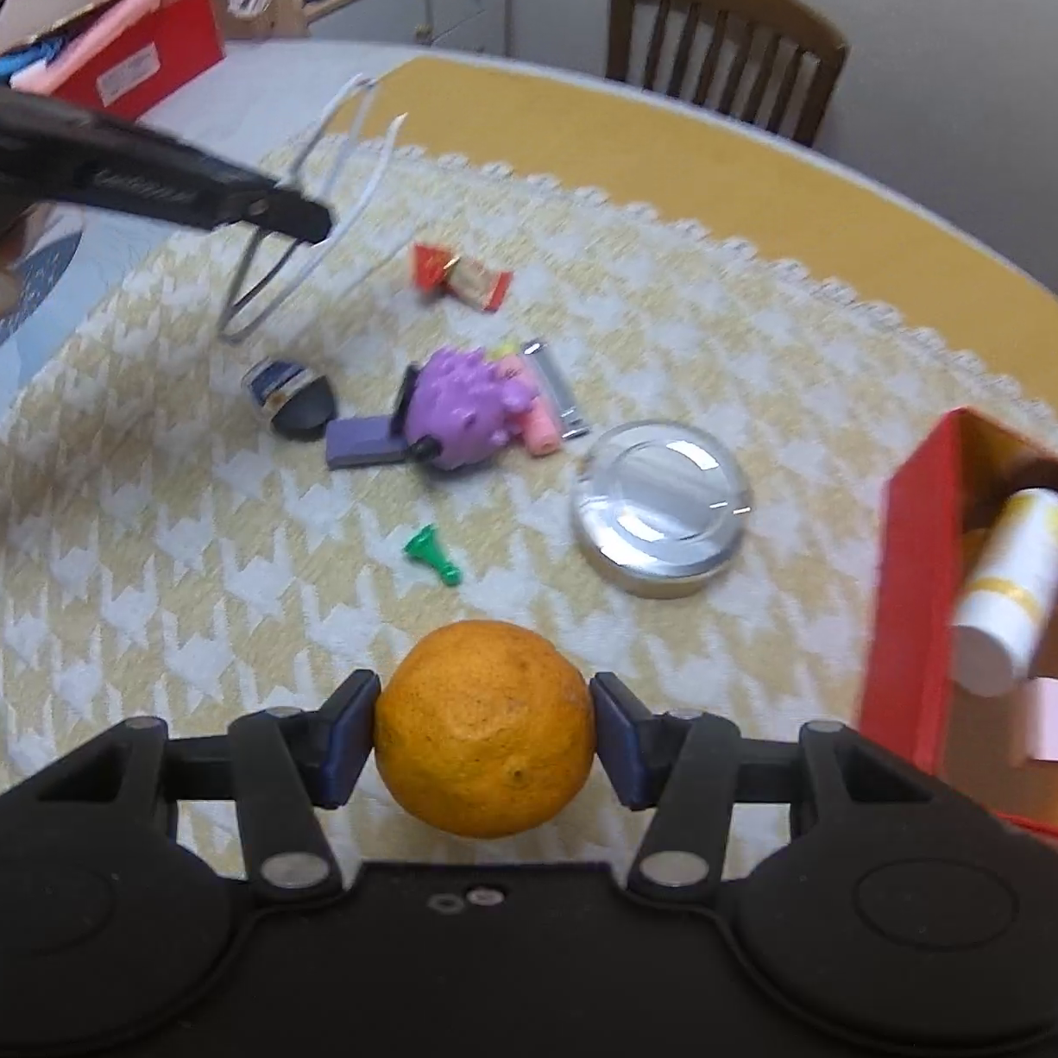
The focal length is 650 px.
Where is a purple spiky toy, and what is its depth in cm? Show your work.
Position in the image: (464, 404)
Endpoints: (418, 379), (507, 443)
Size in pixels = sqrt((507 - 418)^2 + (443 - 379)^2) = 110 px
Real size ≈ 4.5 cm
Depth = focal length * real size / size in pixels = 650 * 4.5 / 110 = 26.6 cm
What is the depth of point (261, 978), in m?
0.04
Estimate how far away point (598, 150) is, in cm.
40.4
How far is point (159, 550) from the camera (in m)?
0.27
